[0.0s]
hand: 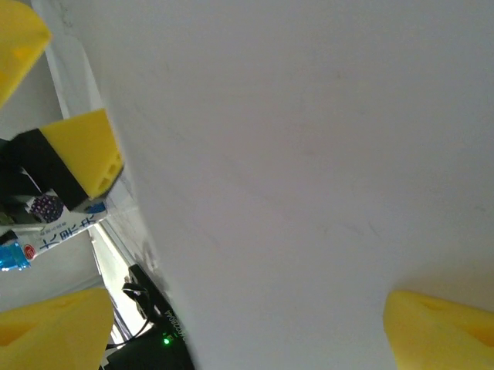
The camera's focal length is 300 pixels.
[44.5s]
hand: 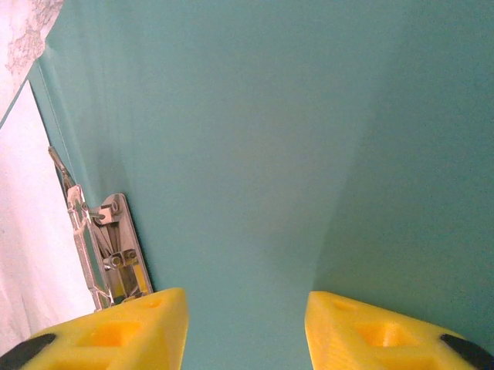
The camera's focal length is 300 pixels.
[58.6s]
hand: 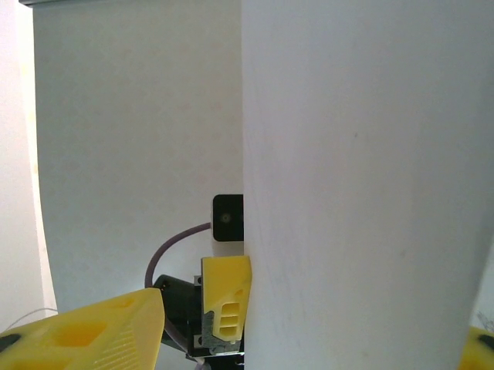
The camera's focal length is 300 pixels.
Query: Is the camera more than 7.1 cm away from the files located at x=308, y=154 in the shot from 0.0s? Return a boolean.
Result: True
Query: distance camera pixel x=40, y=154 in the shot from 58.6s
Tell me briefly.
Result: Around 77.0 cm.
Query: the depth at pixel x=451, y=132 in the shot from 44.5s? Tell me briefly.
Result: Close to 6.3 cm.
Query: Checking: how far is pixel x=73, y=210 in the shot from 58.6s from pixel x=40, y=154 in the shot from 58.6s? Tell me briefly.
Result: roughly 16.8 cm
